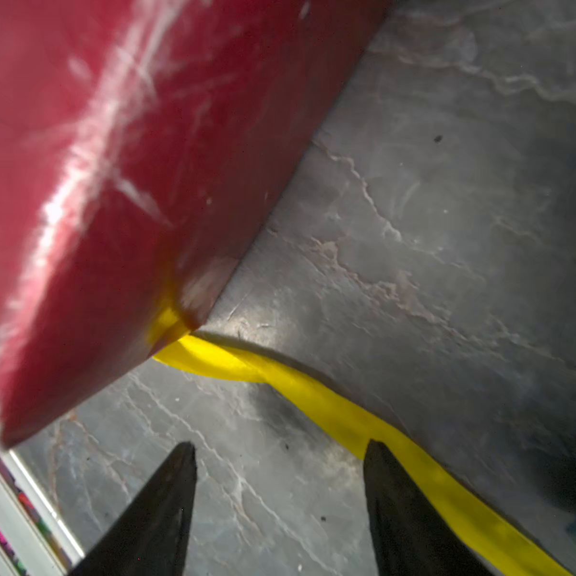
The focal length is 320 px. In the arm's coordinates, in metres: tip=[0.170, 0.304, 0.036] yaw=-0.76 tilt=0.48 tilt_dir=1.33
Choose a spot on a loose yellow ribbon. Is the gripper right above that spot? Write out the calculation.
Loose yellow ribbon: at (337, 419)
Spot straight below the gripper: (296, 421)
Gap right in the image ≈ 0.016 m
Gap up in the image ≈ 0.004 m
Image right, in the arm's axes = (cos(yaw), sin(yaw)) = (cos(-0.76), sin(-0.76)) = (0.725, -0.689)
Image up, in the arm's axes = (-sin(yaw), cos(yaw)) = (0.689, 0.725)
Move = gap right * image right + gap up * image up = 0.016 * (0.725, -0.689) + 0.004 * (0.689, 0.725) = (0.014, -0.008) m
Target = tip + move = (0.170, 0.304) + (0.014, -0.008) = (0.184, 0.296) m
Length of the move = sqrt(0.014^2 + (-0.008)^2) = 0.016 m
Lined up (within 0.02 m)? 0.016 < 0.02, so yes
